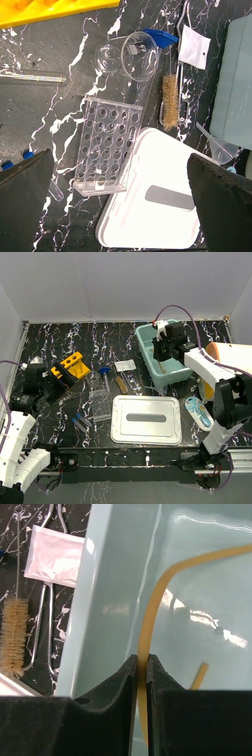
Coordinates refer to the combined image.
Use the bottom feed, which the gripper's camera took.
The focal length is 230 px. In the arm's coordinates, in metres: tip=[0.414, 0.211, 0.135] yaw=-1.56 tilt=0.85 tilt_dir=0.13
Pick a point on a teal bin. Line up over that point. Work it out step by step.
Teal bin: at (98, 582)
Going straight down, the gripper lands at: (158, 644)
Offset right in the image ≈ -0.019 m
Offset up in the image ≈ 0.045 m
Image right, in the arm's axes = (cos(yaw), sin(yaw)) = (cos(-1.56), sin(-1.56)) = (0.011, -1.000)
Image up, in the arm's axes = (-sin(yaw), cos(yaw)) = (1.000, 0.011)
Move = offset right · image right + offset up · image up = -0.019 · (0.011, -1.000) + 0.045 · (1.000, 0.011) = (0.045, 0.019) m
New position = tip + move = (0.414, 0.211) + (0.045, 0.019) = (0.459, 0.230) m
Distance to move = √(0.045² + 0.019²) = 0.049 m
Lined up to begin with (within 0.02 m)? 0.049 ≥ 0.02, so no
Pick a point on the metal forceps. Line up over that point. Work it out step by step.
Metal forceps: at (49, 609)
Going straight down, the gripper lands at: (158, 644)
Offset right in the image ≈ -0.131 m
Offset up in the image ≈ 0.042 m
Image right, in the arm's axes = (cos(yaw), sin(yaw)) = (cos(-1.56), sin(-1.56)) = (0.011, -1.000)
Image up, in the arm's axes = (-sin(yaw), cos(yaw)) = (1.000, 0.011)
Move = offset right · image right + offset up · image up = -0.131 · (0.011, -1.000) + 0.042 · (1.000, 0.011) = (0.041, 0.131) m
New position = tip + move = (0.414, 0.211) + (0.041, 0.131) = (0.455, 0.342) m
Distance to move = √(0.041² + 0.131²) = 0.137 m
Lined up to begin with (within 0.02 m)? 0.137 ≥ 0.02, so no
